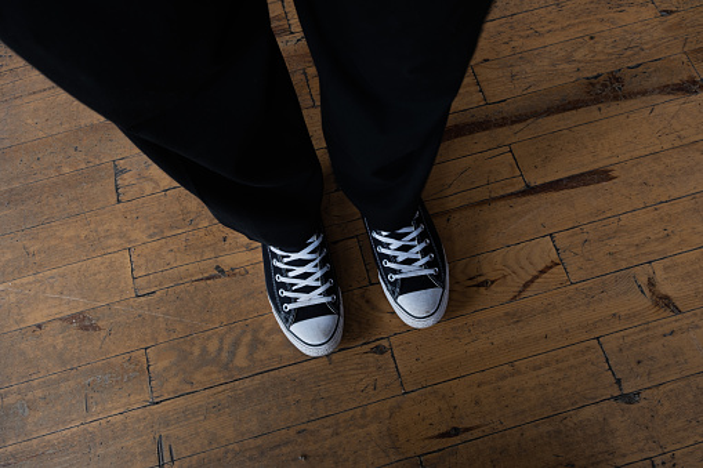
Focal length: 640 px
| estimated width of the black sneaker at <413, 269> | 4.0 inches. |
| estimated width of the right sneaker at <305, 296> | 4.1 inches. |
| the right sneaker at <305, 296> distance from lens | 37.3 inches. |
